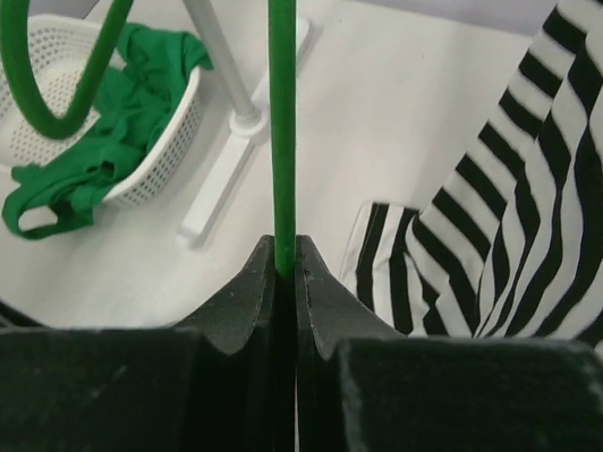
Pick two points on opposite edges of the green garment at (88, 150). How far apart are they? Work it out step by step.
Physical size ≈ 31.2 cm
Edge pixels: (21, 236), (181, 33)
Apparent size = sqrt((181 - 21)^2 + (236 - 33)^2) = 258 px
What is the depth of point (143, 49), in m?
0.603
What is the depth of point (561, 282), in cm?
22.2
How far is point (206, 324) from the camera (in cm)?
7.6
